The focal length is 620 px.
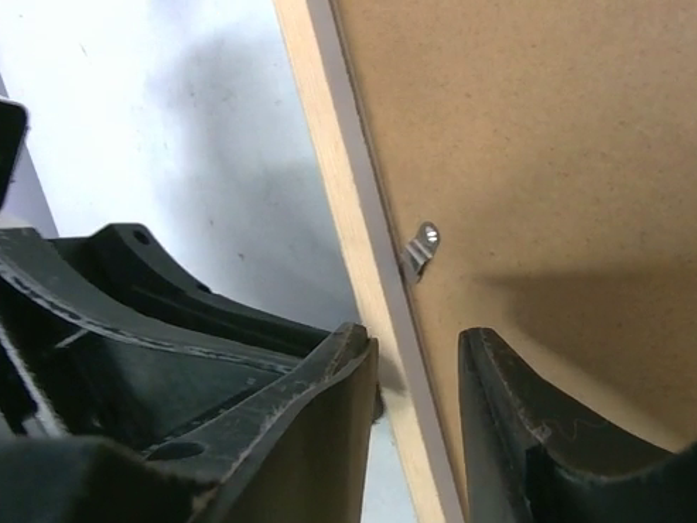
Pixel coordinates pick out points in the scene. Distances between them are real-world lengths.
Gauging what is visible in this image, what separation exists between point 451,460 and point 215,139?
162mm

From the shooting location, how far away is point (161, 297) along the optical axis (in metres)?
0.226

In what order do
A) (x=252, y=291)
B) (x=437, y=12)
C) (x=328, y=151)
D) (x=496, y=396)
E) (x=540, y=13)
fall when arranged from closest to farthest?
(x=496, y=396)
(x=540, y=13)
(x=437, y=12)
(x=328, y=151)
(x=252, y=291)

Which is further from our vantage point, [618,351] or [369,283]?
[369,283]

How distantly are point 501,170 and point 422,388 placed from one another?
77 millimetres

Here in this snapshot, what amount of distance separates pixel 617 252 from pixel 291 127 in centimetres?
12.9

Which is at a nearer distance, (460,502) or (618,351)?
(618,351)

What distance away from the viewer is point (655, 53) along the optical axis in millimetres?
107

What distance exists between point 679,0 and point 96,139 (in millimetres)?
352

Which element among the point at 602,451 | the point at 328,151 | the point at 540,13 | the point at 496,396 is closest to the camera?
the point at 602,451

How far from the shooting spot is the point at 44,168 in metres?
0.503

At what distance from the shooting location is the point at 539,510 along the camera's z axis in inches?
2.03

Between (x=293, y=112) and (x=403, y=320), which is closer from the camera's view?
(x=403, y=320)

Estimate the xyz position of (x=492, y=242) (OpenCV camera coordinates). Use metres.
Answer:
(0.037, -0.005, 0.153)

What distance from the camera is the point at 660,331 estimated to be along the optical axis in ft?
0.406

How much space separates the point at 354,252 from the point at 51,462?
15.2cm

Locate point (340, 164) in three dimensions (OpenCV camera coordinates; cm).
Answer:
(-0.2, -2.8, 17.8)

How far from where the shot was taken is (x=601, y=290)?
133 millimetres

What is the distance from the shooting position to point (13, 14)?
1.420ft

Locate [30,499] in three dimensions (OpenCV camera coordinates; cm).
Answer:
(-1.6, 1.2, 3.4)

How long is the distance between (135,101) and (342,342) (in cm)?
24.1

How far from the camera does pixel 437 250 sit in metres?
0.170

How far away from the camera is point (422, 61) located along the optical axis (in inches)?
5.99
